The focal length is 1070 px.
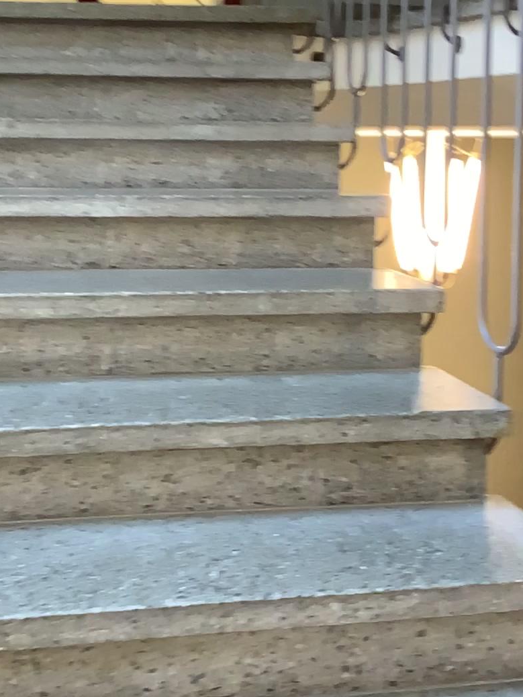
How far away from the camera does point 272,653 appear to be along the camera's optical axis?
1562 millimetres

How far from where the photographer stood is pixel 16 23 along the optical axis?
2988mm

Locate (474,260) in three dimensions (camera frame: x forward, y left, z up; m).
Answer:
(2.04, -0.40, 0.17)

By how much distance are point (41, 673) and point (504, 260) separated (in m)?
1.01

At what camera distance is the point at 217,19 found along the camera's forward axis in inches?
123

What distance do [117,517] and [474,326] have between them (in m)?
0.75

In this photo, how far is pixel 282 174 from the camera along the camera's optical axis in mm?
2531

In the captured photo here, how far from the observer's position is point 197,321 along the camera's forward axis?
2052mm

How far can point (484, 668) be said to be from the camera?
164 cm

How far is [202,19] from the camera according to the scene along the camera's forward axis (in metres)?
3.12

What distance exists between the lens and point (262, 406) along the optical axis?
192 centimetres

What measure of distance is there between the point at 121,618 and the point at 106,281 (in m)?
0.81

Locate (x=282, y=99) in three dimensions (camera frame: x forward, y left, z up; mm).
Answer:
(2788, -58, 656)

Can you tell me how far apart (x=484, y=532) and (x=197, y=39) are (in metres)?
1.79

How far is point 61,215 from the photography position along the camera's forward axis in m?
2.28

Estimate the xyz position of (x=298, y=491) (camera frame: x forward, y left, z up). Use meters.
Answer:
(1.85, -0.06, -0.24)
